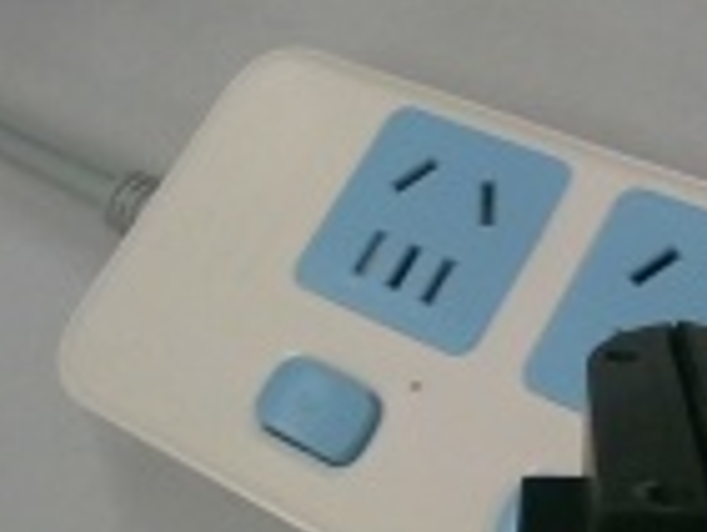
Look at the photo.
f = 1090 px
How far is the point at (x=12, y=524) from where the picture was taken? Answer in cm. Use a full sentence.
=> The distance between the lens and the point at (x=12, y=524) is 21.2 centimetres.
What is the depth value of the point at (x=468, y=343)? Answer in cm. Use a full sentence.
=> The z-distance from the camera to the point at (x=468, y=343) is 15.6 centimetres.
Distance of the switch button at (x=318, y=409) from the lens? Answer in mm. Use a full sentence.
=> The depth of the switch button at (x=318, y=409) is 160 millimetres.
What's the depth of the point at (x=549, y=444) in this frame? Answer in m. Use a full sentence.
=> The point at (x=549, y=444) appears at a camera distance of 0.144 metres.
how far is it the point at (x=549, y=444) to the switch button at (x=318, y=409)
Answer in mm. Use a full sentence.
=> Going straight from the point at (x=549, y=444) to the switch button at (x=318, y=409) covers 35 millimetres.
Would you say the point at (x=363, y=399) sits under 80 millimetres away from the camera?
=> no
